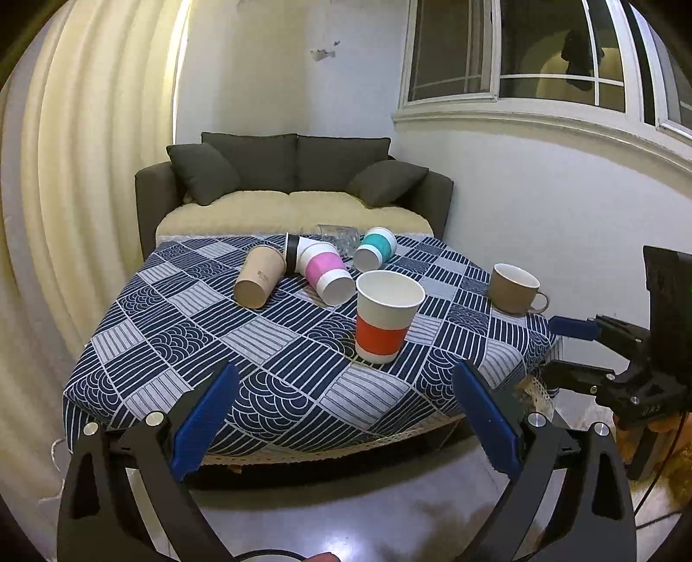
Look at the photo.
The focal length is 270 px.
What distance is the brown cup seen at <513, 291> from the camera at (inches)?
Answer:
approx. 15.9 inches
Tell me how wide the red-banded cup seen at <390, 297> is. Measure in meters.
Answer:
approx. 0.060 meters
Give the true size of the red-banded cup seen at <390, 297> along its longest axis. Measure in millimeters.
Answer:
approx. 106 millimeters
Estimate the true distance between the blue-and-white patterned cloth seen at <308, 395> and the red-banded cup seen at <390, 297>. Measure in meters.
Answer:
approx. 0.131 meters
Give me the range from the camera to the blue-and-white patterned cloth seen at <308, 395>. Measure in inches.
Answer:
approx. 10.0 inches
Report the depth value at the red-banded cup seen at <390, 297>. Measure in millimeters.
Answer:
approx. 276 millimeters
